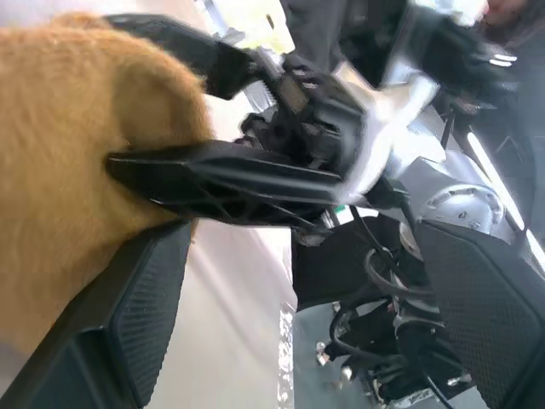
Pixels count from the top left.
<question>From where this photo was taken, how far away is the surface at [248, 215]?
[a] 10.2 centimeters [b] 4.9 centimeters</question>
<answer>a</answer>
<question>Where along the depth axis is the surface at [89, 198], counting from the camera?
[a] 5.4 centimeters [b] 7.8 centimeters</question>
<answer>b</answer>
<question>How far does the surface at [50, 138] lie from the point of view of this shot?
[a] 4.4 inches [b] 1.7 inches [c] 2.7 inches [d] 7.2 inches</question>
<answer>c</answer>
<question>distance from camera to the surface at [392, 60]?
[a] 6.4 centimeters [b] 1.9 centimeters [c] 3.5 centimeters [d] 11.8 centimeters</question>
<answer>d</answer>
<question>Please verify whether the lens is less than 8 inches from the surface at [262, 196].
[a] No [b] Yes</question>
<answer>b</answer>
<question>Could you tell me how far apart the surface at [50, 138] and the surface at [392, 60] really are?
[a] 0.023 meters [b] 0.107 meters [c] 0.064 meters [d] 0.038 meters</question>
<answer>b</answer>
